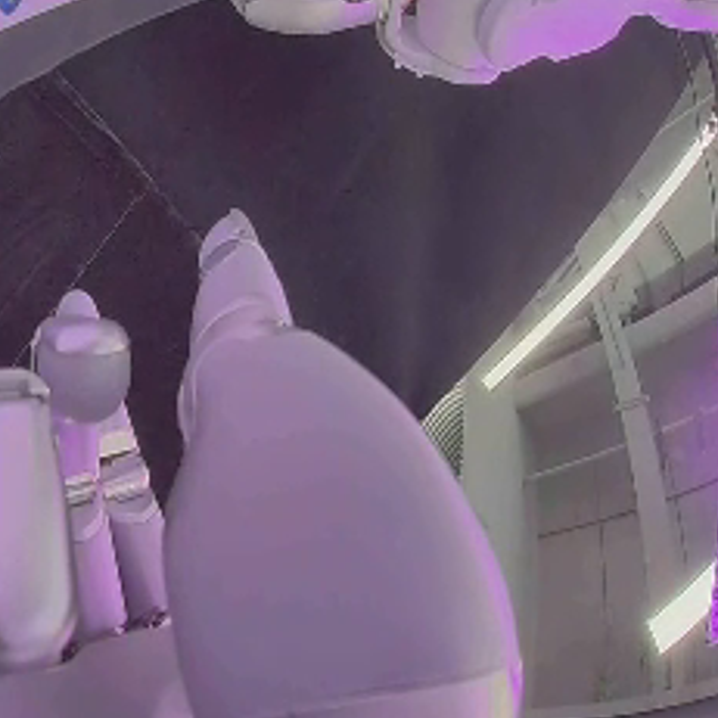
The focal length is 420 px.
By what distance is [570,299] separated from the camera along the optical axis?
225.5 centimetres

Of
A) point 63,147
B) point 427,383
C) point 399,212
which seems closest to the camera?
point 63,147

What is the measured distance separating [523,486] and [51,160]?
2838 millimetres

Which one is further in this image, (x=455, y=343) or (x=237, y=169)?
(x=455, y=343)

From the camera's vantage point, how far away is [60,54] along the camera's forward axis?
11.21 inches

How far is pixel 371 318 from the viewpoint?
1186mm

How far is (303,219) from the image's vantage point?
3.299 feet

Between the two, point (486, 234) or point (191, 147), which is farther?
point (486, 234)

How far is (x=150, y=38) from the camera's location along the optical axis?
2.333ft

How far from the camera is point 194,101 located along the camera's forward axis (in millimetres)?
802

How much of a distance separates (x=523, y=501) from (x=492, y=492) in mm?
523

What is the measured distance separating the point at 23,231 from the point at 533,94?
4.003 feet

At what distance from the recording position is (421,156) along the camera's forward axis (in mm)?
1019

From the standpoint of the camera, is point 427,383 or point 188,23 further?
point 427,383

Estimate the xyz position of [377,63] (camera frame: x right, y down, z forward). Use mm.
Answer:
(75, -529, 895)

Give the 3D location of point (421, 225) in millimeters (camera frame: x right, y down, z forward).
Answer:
(170, -273, 1101)

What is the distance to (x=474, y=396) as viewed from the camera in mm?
2367

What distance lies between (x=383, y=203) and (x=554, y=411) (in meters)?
2.402

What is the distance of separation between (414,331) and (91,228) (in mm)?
883

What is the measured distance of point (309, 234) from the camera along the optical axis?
3.369 feet

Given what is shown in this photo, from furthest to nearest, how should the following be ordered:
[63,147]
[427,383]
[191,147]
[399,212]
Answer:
[427,383] → [399,212] → [191,147] → [63,147]

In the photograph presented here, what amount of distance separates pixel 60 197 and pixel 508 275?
1.172 meters

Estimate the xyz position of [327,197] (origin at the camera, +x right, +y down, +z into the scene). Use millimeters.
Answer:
(-64, -311, 1000)
